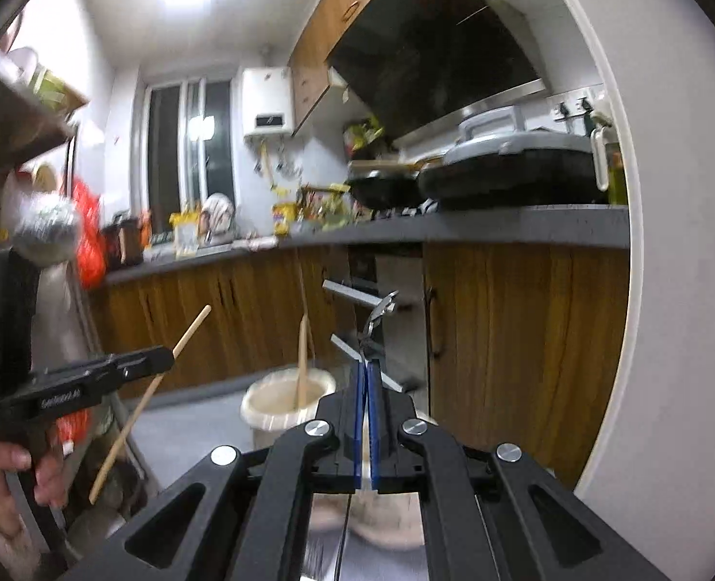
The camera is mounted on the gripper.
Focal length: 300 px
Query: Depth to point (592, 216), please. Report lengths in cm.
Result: roughly 23.8 cm
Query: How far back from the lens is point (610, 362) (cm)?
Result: roughly 25.6 cm
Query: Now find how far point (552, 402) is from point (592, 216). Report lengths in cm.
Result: roughly 26.9 cm
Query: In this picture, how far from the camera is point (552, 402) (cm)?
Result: roughly 34.5 cm
